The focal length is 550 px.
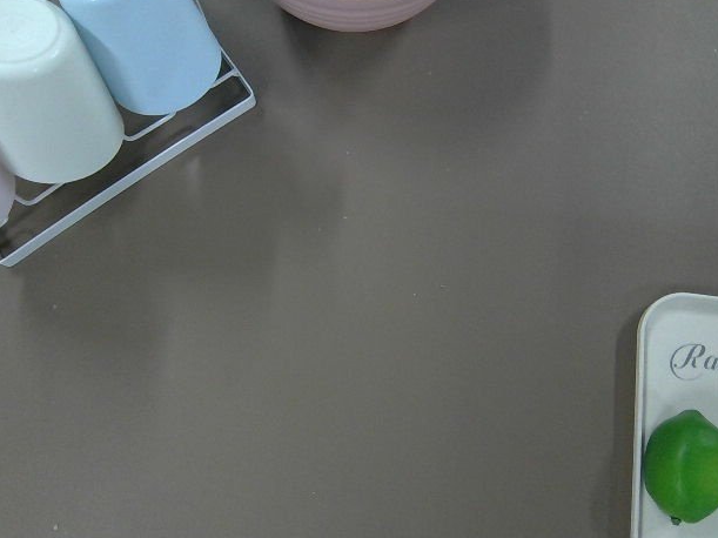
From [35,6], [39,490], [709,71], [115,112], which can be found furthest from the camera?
[709,71]

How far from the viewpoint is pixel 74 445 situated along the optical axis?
382mm

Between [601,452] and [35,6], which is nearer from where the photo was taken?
[35,6]

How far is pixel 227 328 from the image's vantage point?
1.309ft

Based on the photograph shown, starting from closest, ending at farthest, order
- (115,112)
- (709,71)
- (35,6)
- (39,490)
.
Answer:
1. (35,6)
2. (115,112)
3. (39,490)
4. (709,71)

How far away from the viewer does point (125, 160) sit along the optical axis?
41.6 centimetres

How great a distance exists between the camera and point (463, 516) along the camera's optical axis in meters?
0.382

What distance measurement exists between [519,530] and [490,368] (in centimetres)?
11.3

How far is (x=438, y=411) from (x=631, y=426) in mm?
140

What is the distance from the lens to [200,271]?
406mm

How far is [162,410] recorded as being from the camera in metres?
0.388

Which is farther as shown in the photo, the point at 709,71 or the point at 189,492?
the point at 709,71

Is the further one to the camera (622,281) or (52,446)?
(622,281)

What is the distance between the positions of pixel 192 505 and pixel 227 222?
203 mm

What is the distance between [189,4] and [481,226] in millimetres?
248

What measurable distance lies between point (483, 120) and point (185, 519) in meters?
0.368

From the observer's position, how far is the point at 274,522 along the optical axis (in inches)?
14.86

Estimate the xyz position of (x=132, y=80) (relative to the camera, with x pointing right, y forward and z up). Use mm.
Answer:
(-130, 313, 109)

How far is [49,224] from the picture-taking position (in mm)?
408

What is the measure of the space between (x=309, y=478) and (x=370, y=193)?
0.699ft

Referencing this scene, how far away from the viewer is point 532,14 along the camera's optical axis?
1.478ft

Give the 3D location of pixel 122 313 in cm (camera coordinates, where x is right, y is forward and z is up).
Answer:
(-17.3, 39.9, -3.2)

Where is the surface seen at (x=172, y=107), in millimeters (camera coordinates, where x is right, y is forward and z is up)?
(-115, 336, 99)
